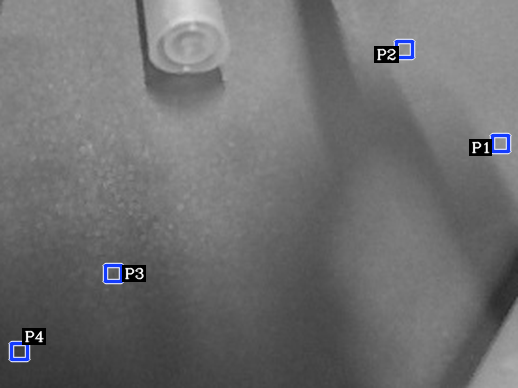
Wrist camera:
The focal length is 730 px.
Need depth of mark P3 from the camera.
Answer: ~11.5 cm
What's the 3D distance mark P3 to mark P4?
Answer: ~1.9 cm
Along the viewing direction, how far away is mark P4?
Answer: ~10.4 cm
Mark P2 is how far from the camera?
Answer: ~16.0 cm
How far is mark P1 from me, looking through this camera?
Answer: ~14.9 cm
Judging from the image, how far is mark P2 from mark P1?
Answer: ~2.8 cm
